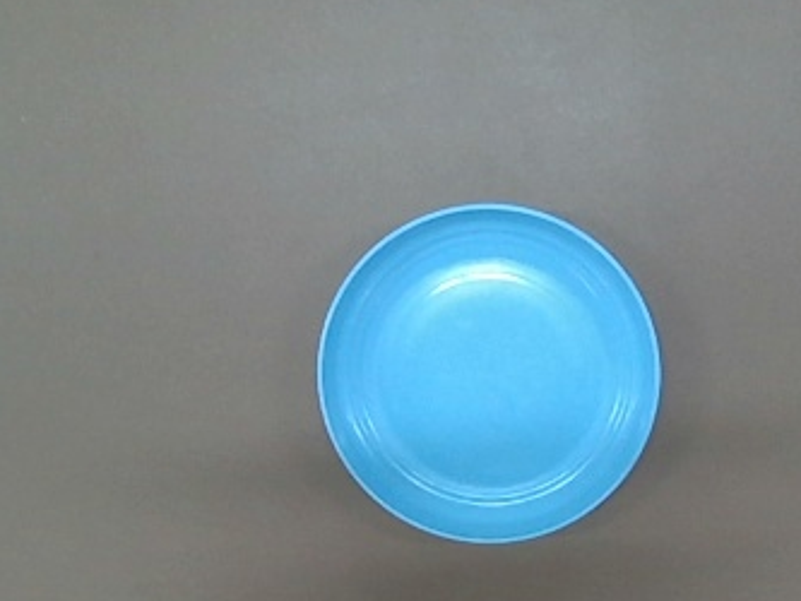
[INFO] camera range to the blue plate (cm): 55
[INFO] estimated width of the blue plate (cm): 20
